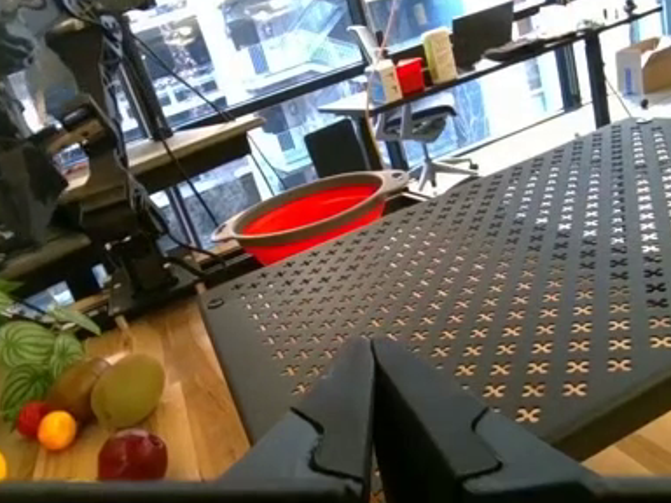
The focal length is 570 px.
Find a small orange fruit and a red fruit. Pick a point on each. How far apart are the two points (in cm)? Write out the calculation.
Small orange fruit: at (58, 423), depth ≈ 50.3 cm
Red fruit: at (131, 453), depth ≈ 40.0 cm
Gap in the image plane ≈ 10.1 cm
Depth gap = 50.3 - 40.0 = 10.3 cm
Straight-line distance = √(gap in the image plane² + depth gap²) = √(10.1² + 10.3²) = 14.4 cm
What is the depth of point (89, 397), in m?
0.528
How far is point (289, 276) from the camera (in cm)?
31.1
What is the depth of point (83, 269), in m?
1.150
